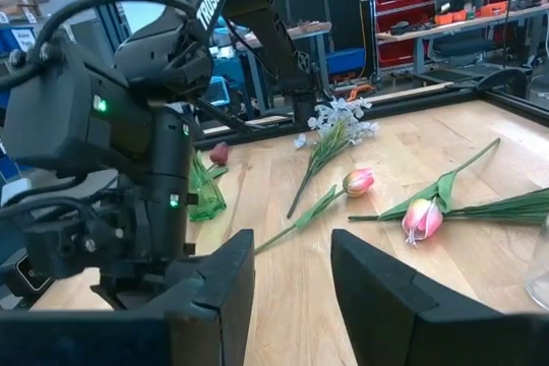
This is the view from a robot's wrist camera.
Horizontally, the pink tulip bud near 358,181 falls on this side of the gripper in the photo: right
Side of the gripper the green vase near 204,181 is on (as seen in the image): left
